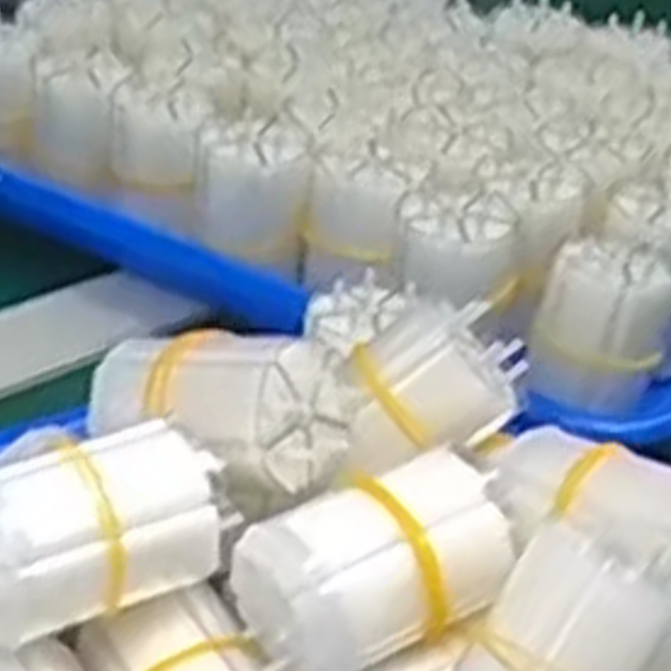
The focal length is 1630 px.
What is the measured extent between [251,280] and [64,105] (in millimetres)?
99

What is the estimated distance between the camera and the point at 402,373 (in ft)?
1.393

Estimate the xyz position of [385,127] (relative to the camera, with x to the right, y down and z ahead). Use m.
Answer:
(0.017, -0.072, 0.565)

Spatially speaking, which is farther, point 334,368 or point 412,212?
point 412,212

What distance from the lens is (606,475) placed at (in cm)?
37.6

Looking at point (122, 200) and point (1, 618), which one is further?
point (122, 200)

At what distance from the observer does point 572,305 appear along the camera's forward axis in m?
0.490

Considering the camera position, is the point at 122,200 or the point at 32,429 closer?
the point at 32,429

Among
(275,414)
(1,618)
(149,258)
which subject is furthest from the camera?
(149,258)

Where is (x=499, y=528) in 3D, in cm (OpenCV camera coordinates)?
(3.7, 4.4, 37.2)

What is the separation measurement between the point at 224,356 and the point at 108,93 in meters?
0.207

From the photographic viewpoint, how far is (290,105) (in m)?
0.576

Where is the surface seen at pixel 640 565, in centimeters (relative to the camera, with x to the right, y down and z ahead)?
(6.7, 5.0, 35.7)

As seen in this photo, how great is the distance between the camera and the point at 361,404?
1.353ft

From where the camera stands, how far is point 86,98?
1.886ft

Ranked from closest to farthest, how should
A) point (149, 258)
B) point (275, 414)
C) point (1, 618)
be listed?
point (1, 618) < point (275, 414) < point (149, 258)

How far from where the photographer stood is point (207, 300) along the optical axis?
0.562 metres

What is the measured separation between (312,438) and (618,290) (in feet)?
0.433

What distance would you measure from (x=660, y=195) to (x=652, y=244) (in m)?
0.036

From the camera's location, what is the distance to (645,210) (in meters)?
0.529

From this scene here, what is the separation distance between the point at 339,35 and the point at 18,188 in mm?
145

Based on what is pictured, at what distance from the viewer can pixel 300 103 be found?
0.579 m

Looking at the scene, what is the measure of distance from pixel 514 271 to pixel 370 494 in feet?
0.553
